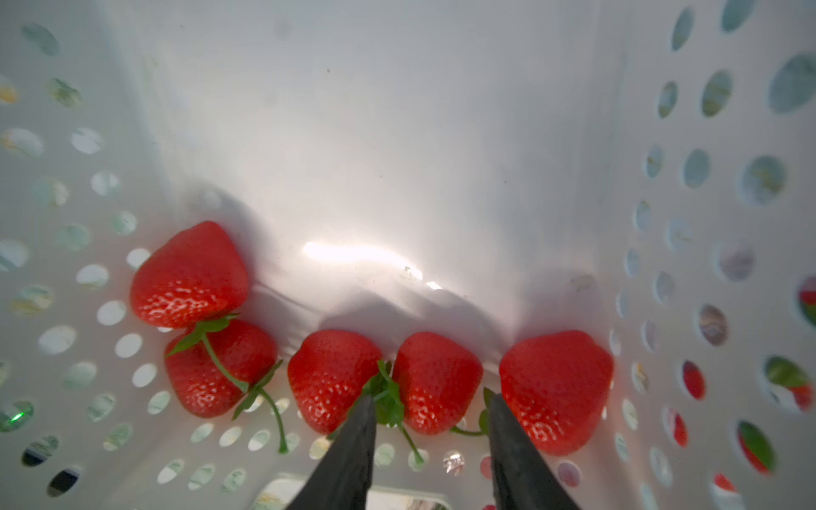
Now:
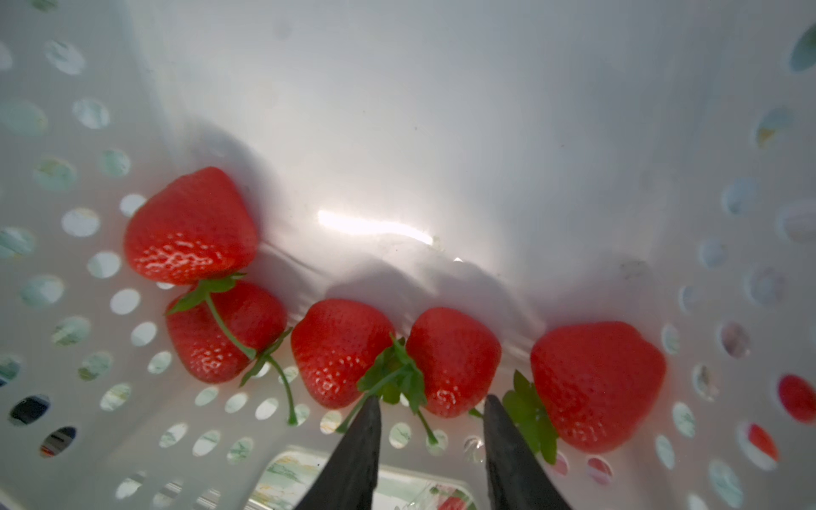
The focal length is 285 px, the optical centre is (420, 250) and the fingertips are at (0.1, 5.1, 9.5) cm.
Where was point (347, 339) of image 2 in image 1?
[335, 368]
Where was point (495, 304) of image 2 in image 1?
[470, 324]
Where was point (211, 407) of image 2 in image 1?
[206, 442]
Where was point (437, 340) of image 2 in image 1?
[420, 362]
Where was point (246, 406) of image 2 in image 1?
[239, 440]
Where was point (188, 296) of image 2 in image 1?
[186, 337]
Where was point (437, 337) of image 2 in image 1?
[420, 359]
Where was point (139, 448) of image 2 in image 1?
[138, 485]
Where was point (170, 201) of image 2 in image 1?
[171, 253]
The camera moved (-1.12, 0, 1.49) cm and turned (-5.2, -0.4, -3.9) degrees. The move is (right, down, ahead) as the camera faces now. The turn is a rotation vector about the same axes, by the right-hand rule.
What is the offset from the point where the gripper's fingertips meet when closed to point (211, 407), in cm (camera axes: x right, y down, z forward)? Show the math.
In image 1: (206, 442)
Lens distortion: small, but non-square pixels can throw off triangulation
Depth ≈ 12.1 cm
Right of the camera ≈ -8.9 cm
Down from the camera ≈ 6.2 cm
Offset = (right, down, depth) − fingertips = (-8.9, 6.2, 12.1) − (0.1, 5.1, 9.5) = (-9.0, 1.1, 2.6) cm
Would closing now pinch that exact spot? no
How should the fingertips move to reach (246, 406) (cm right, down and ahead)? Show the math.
In image 1: (239, 440)
Lens distortion: small, but non-square pixels can throw off triangulation
Depth ≈ 12.3 cm
Right of the camera ≈ -7.6 cm
Down from the camera ≈ 6.3 cm
Offset = (right, down, depth) − fingertips = (-7.6, 6.3, 12.3) − (0.1, 5.1, 9.5) = (-7.7, 1.2, 2.8) cm
Would closing now pinch that exact spot? no
